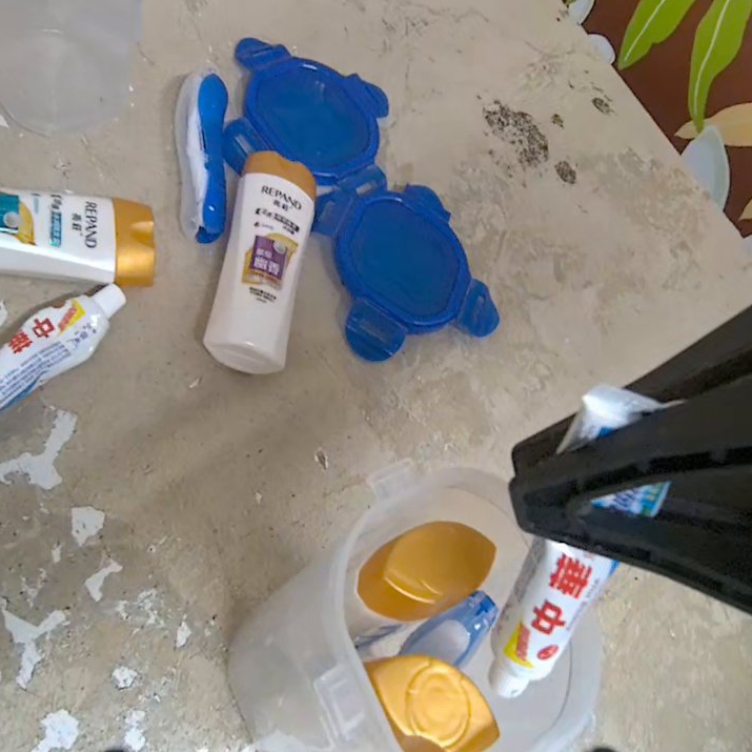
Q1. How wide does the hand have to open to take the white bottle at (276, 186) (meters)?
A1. 0.038 m

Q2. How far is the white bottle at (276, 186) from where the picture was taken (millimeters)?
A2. 371 mm

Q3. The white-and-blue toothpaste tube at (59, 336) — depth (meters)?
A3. 0.306 m

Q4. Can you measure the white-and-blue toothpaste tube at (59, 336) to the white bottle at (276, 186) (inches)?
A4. 5.2 in

